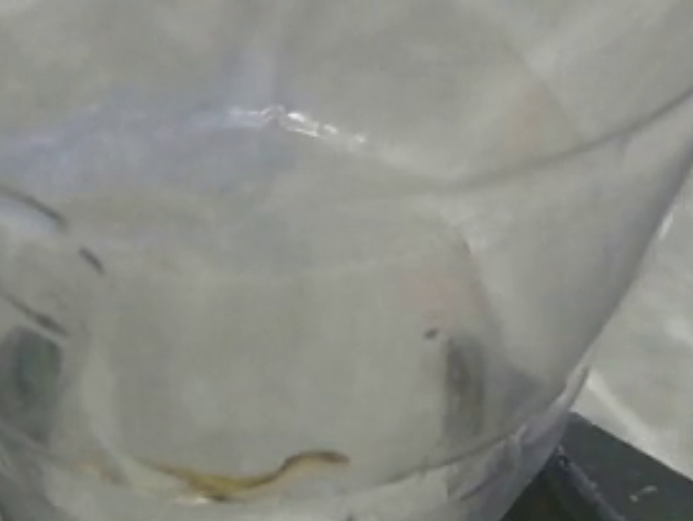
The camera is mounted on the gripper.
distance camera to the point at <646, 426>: 43.5 cm.
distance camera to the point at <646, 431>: 43.4 cm.
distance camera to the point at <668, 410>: 43.9 cm.
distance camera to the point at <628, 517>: 8.3 cm.
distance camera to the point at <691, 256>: 47.9 cm.
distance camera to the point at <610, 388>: 44.3 cm.
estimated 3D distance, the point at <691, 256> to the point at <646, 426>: 9.2 cm.
